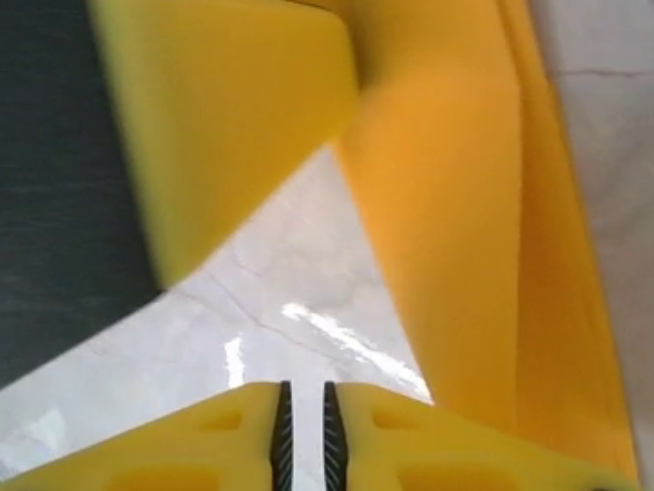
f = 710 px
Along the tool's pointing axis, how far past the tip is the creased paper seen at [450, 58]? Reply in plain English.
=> Approx. 0.8 in.
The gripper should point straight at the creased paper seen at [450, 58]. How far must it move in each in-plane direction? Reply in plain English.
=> Move the gripper 0.7 in to the right and 1.6 in up.
